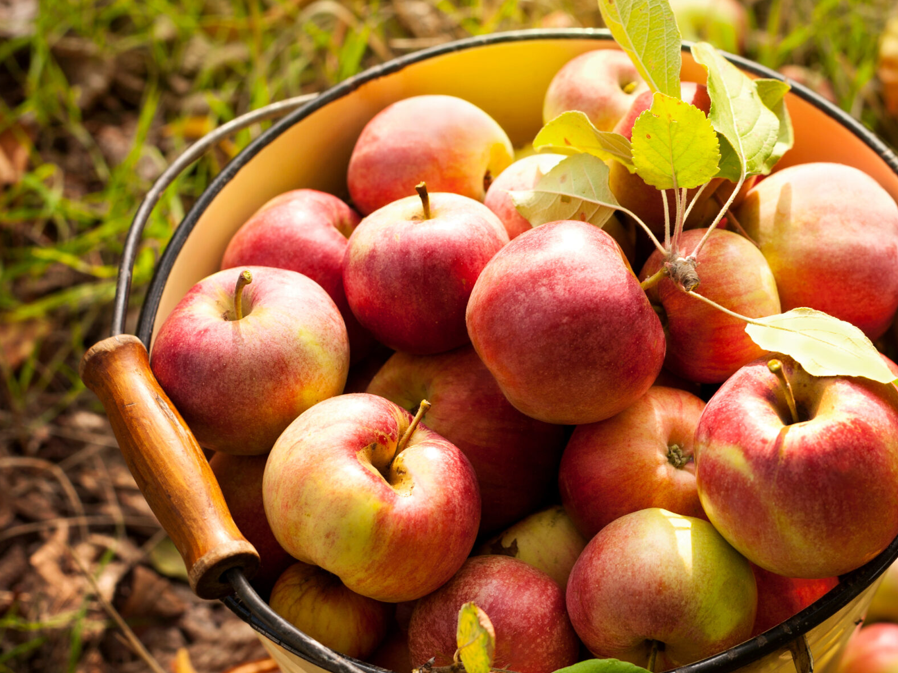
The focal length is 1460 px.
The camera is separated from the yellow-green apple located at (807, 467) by 18.4 in.
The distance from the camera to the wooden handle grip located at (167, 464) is 19.1 in.
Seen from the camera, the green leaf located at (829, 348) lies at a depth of 19.0 in.
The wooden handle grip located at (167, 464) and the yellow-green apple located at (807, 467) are 8.3 in apart.
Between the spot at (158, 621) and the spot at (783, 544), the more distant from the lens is the spot at (158, 621).
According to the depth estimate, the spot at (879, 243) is 21.8 in from the camera.
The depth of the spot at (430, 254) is 20.8 in.
